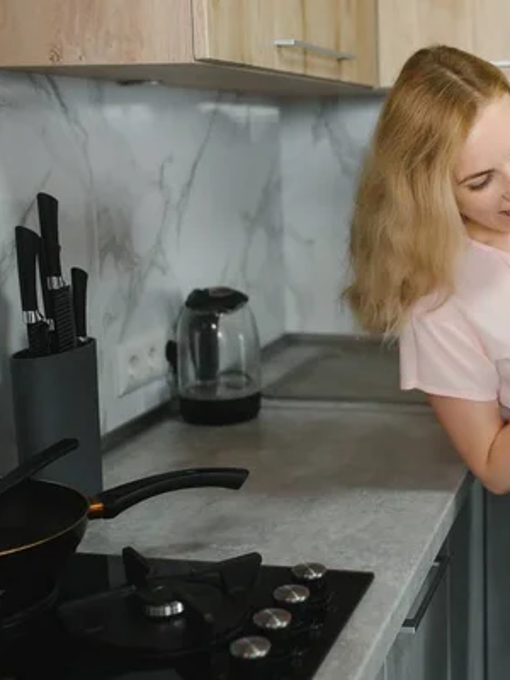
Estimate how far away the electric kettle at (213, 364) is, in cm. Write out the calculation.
Opposite edges: (214, 286), (214, 425)
Real span parallel to the image plane ≈ 24.1 cm
Span in pixels = 425 − 286 = 139 px
Focal length ≈ 1130 px
Distance = focal length × real span ÷ span in pixels = 1130 × 24.1 ÷ 139 = 195.9 cm
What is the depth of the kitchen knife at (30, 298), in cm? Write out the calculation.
Opposite edges: (25, 226), (39, 355)
Real span parallel to the image plane ≈ 15.7 cm
Span in pixels = √((39 − 25)² + (355 − 226)²) = 130 px
Distance = focal length × real span ÷ span in pixels = 1130 × 15.7 ÷ 130 = 136.5 cm
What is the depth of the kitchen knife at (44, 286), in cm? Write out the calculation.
Opposite edges: (39, 236), (52, 350)
Real span parallel to the image plane ≈ 14.0 cm
Span in pixels = √((52 − 39)² + (350 − 236)²) = 115 px
Distance = focal length × real span ÷ span in pixels = 1130 × 14.0 ÷ 115 = 137.6 cm
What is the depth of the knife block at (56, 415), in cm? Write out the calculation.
Opposite edges: (78, 344), (87, 497)
Real span parallel to the image plane ≈ 18.5 cm
Span in pixels = √((87 − 78)² + (497 − 344)²) = 153 px
Distance = focal length × real span ÷ span in pixels = 1130 × 18.5 ÷ 153 = 136.6 cm
